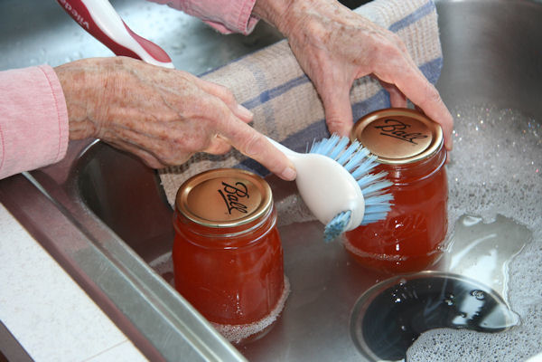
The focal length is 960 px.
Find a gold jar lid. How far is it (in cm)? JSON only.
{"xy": [224, 197], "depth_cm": 68.3}
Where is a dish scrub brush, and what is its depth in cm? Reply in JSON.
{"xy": [340, 184], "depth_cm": 67.8}
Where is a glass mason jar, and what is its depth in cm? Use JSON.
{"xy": [228, 248], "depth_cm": 65.8}
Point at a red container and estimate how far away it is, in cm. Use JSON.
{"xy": [409, 192], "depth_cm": 71.6}
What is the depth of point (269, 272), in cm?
69.6
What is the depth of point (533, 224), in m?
0.819
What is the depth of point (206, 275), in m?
0.676
